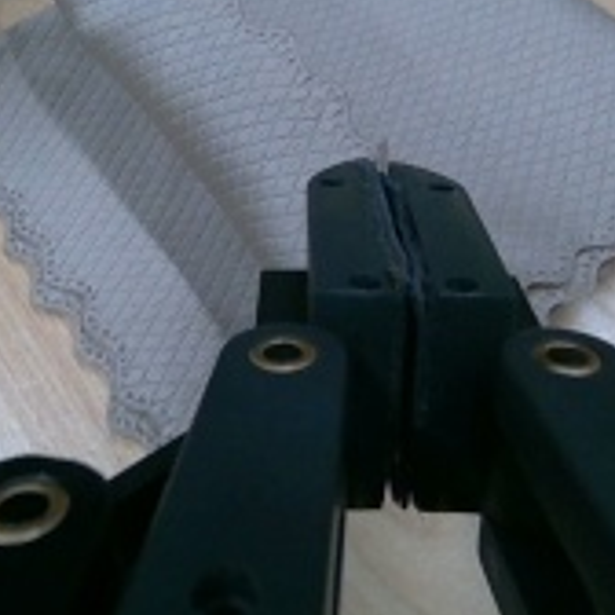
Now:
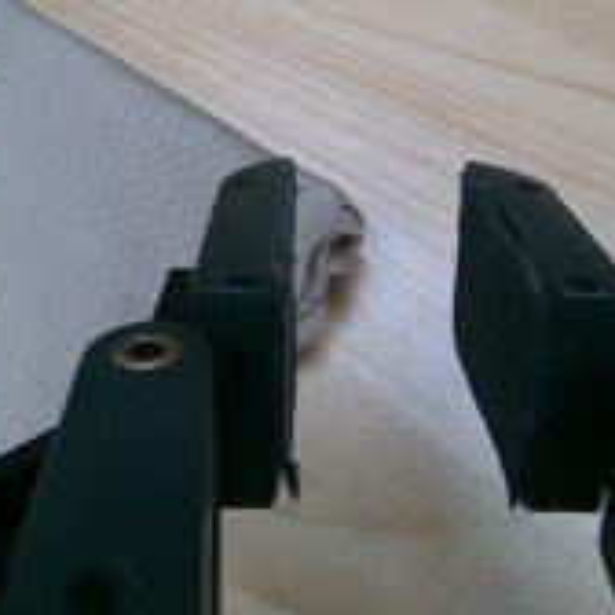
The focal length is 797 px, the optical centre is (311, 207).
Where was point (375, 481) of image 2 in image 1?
out of view
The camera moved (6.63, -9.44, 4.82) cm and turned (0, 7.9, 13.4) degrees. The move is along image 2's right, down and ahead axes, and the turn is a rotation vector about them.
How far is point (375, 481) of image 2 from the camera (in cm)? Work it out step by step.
Match in image 1: out of view, so can't triangulate
Depth: about 13.1 cm
